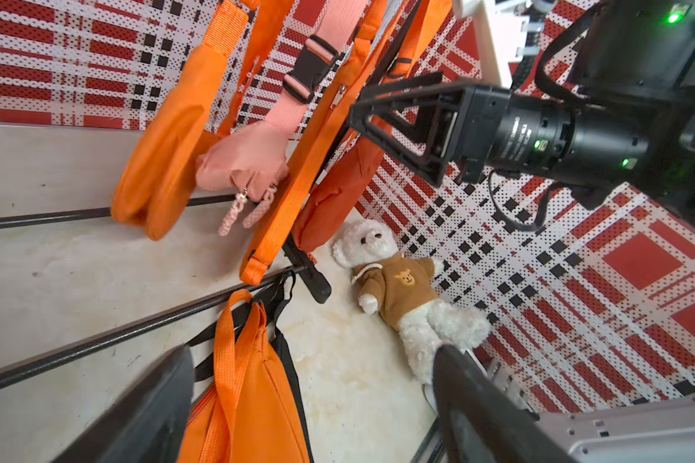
Prompt: Work out how much the end effector should move sideways and vertically to point at the orange strap at pixel column 357, row 67.
1: 5 centimetres to the left and 5 centimetres up
2: 5 centimetres to the right and 5 centimetres up
3: 5 centimetres to the left and 5 centimetres down
4: 5 centimetres to the right and 5 centimetres down
Response: 2

Prompt: From where this photo was taken, how far away is the orange strap at pixel column 357, row 67?
1: 63 centimetres
2: 35 centimetres
Response: 2

Prompt: Compute the distance along the gripper's forward axis from the finger tips to the orange bag at pixel column 244, row 424.
1: 13 centimetres
2: 9 centimetres
Response: 1

Prompt: how much to move the arm left or right and up or down so it lines up with the orange bag at pixel column 244, row 424
1: 8 centimetres to the right and 28 centimetres down
2: 8 centimetres to the left and 28 centimetres down
3: 8 centimetres to the left and 28 centimetres up
4: 8 centimetres to the right and 28 centimetres up
Response: 2

